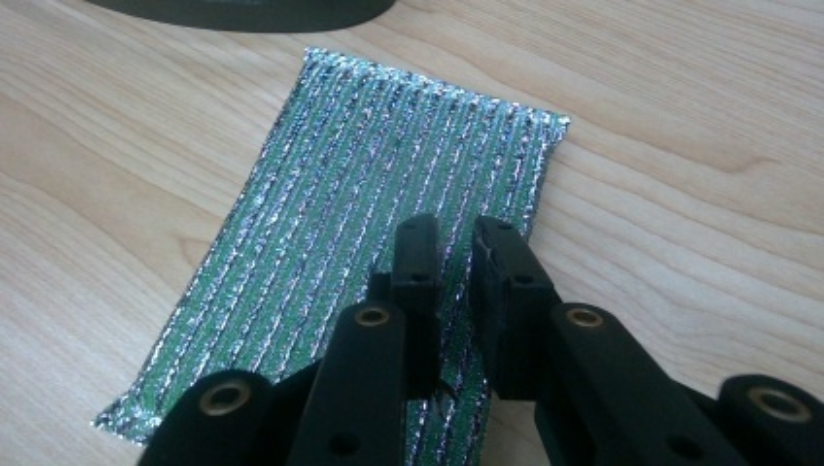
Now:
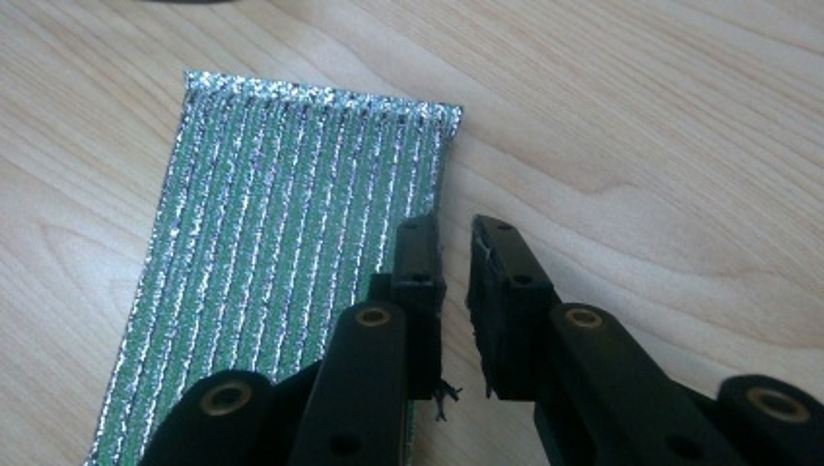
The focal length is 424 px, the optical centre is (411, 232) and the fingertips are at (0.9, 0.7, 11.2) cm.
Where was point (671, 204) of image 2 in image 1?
[819, 176]
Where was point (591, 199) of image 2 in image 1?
[735, 177]
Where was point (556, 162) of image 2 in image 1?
[690, 145]
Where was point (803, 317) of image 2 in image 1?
out of view
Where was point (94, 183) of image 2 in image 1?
[227, 194]
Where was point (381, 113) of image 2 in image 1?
[491, 108]
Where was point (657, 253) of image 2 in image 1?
[822, 225]
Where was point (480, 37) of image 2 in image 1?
[587, 42]
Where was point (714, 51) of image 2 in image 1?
[816, 37]
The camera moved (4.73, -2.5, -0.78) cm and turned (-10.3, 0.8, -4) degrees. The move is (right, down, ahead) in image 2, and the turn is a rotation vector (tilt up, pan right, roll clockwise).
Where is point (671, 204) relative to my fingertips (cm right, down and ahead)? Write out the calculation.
Same point in image 1: (819, 176)
Lens distortion: small
Corrected for the turn = (819, 176) rotated by (10.3, -0.8, 4) degrees = (827, 127)
Disparity in x = 827 − 671 = 156 px
Pixels from centre = 827 − 411 = 416 px
Depth = (focal length × move right − pixels from centre × move ahead) / disparity = (424 × 4.73 − 416 × (-0.78)) / 156 = (2005.52 − (-324.48)) / 156 = 2330 / 156 = 14.9 cm
Right of the camera = (x − centre x) × depth / focal length = (671 − 411) × 14.9 / 424 = 9.1 cm
Down from the camera = (y − centre y) × depth / focal length = (204 − 232) × 14.9 / 424 = -1.0 cm
Offset = (right, down, depth) − fingertips = (9.1, -1.0, 14.9) − (0.9, 0.7, 11.2) = (8.2, -1.7, 3.7) cm
Would the fingertips close on that exact spot? no
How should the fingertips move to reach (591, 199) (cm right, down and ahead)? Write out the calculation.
Same point in image 1: (735, 177)
Lens distortion: small
Corrected for the turn = (735, 177) rotated by (10.3, -0.8, 4) degrees = (743, 121)
Disparity in x = 743 − 591 = 152 px
Pixels from centre = 743 − 411 = 332 px
Depth = (focal length × move right − pixels from centre × move ahead) / disparity = (424 × 4.73 − 332 × (-0.78)) / 152 = (2005.52 − (-258.96)) / 152 = 2264.48 / 152 = 14.9 cm
Right of the camera = (x − centre x) × depth / focal length = (591 − 411) × 14.9 / 424 = 6.3 cm
Down from the camera = (y − centre y) × depth / focal length = (199 − 232) × 14.9 / 424 = -1.2 cm
Offset = (right, down, depth) − fingertips = (6.3, -1.2, 14.9) − (0.9, 0.7, 11.2) = (5.4, -1.9, 3.7) cm
Would the fingertips close on that exact spot? no
